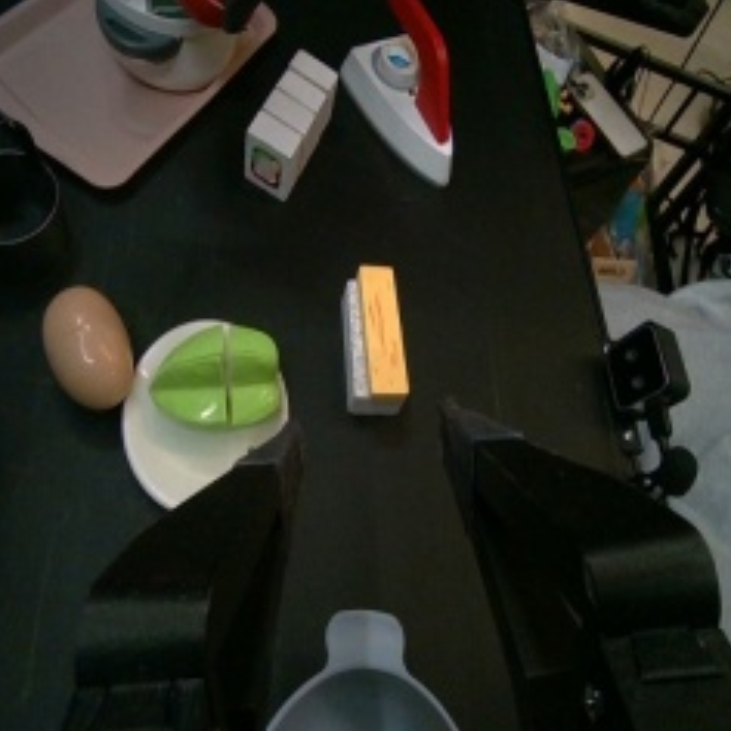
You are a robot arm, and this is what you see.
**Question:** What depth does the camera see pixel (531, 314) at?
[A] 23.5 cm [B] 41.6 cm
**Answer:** B

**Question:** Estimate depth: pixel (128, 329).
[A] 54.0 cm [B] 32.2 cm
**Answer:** B

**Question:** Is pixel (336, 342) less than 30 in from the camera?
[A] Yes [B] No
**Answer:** A

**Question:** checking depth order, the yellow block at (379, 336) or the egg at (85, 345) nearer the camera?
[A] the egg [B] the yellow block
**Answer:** A

